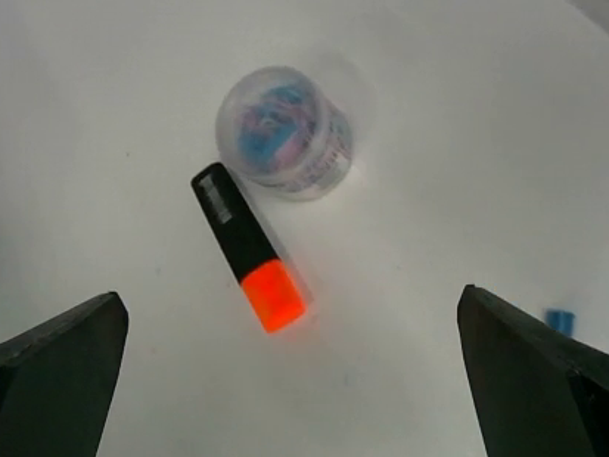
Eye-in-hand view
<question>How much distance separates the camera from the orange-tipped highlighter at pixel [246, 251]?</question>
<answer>Around 32.7 centimeters</answer>
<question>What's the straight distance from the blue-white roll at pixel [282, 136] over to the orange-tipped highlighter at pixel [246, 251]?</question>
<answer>Around 7.0 centimeters</answer>
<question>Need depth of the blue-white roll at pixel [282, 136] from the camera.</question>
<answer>Around 29.6 centimeters</answer>
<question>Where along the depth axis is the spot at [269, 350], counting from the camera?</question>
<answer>Around 32.7 centimeters</answer>
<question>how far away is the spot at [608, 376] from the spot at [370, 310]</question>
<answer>Around 22.4 centimeters</answer>
